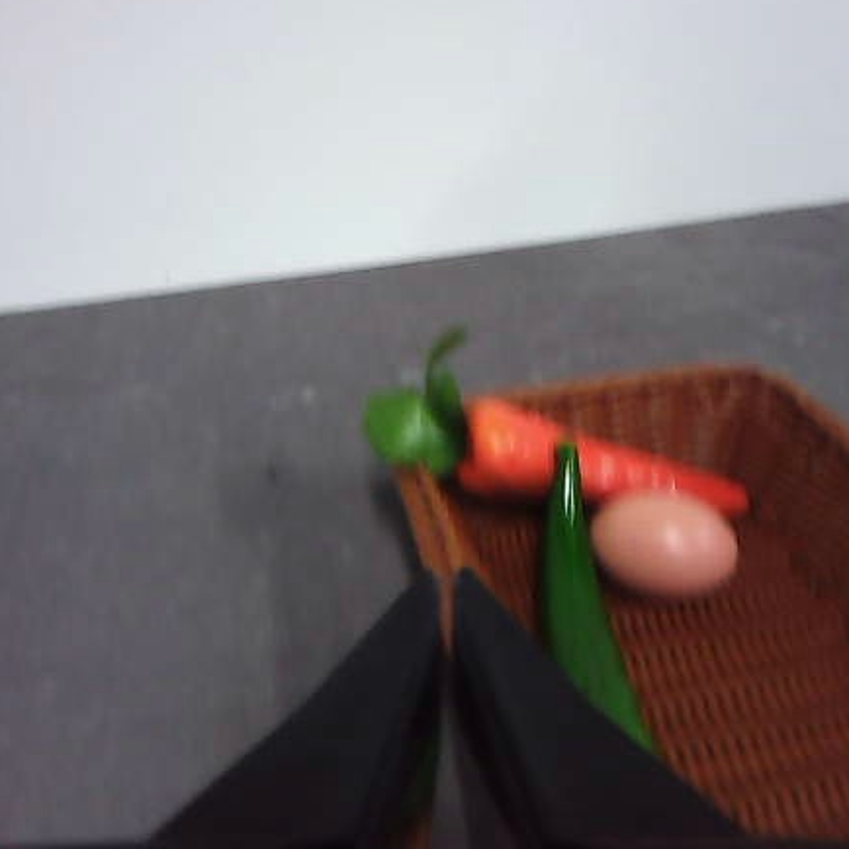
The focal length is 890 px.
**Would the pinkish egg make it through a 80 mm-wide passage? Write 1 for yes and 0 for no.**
1

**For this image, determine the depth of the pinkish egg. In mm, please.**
About 355 mm.

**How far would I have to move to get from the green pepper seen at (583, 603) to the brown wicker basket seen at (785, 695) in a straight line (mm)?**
About 80 mm.

